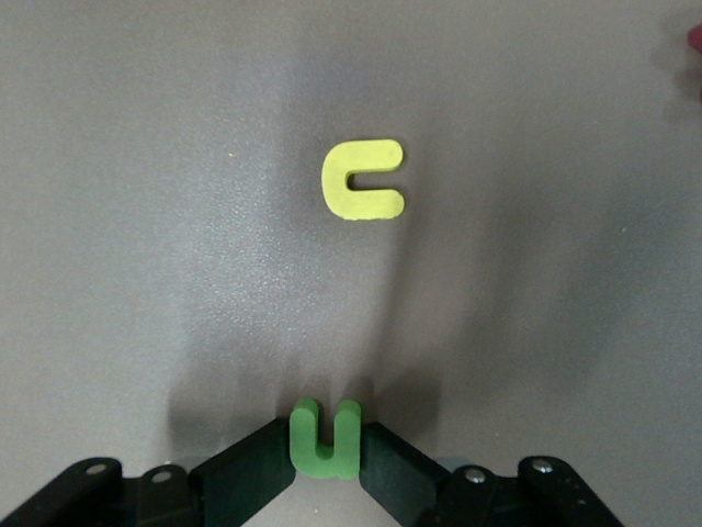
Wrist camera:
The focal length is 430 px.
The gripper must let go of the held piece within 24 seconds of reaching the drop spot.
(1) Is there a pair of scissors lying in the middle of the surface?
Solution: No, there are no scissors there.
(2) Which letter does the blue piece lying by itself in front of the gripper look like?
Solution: It looks like a C, but it's yellow, not blue.
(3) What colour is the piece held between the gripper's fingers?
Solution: Green
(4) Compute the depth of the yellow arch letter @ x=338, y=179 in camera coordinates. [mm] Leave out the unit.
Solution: 128
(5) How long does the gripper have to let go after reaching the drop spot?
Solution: 24 seconds
